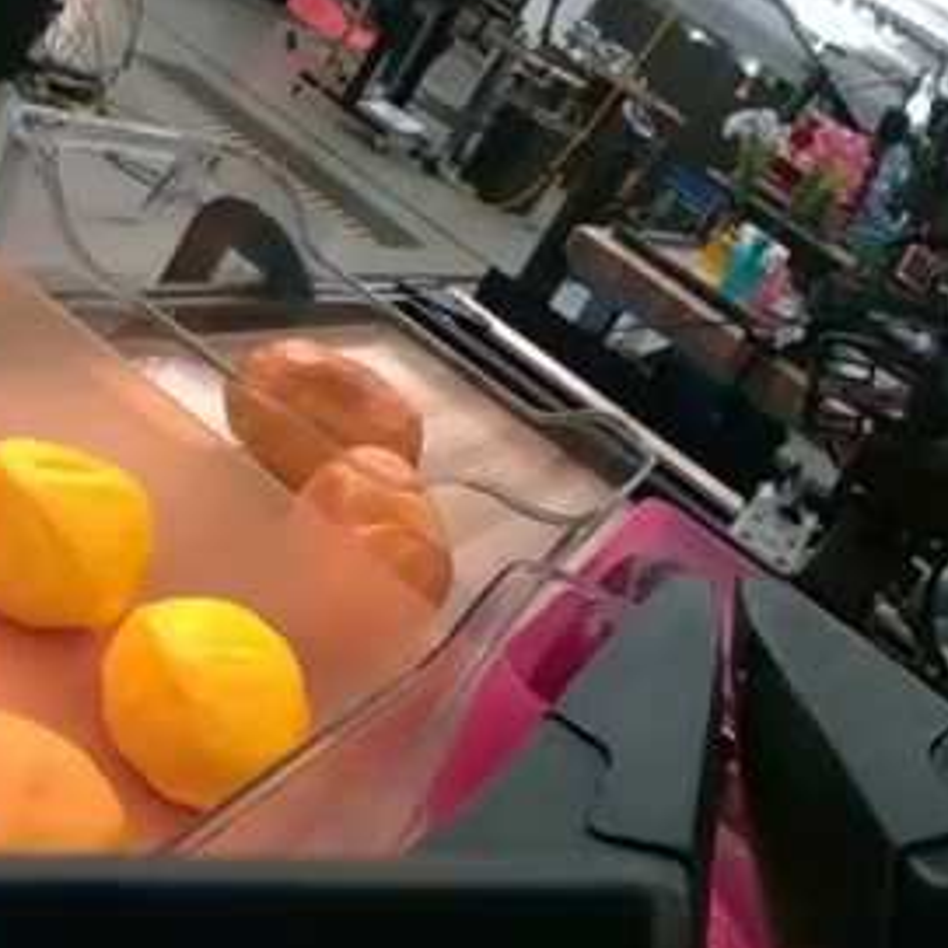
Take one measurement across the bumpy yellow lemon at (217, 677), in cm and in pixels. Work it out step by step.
Actual span ≈ 4.9 cm
Opposite edges: (131, 757), (270, 629)
Apparent span = √((270 − 131)² + (757 − 629)²) = 189 px
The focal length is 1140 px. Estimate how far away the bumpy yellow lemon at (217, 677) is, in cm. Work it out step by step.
Depth = focal length × actual span ÷ apparent span = 1140 × 4.9 ÷ 189 = 29.6 cm
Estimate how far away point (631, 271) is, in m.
1.850
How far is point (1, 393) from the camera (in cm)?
39.1
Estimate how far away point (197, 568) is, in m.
0.376
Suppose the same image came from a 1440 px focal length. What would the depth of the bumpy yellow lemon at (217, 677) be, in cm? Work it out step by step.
Depth = focal length × actual span ÷ apparent span = 1440 × 4.9 ÷ 189 = 37.3 cm
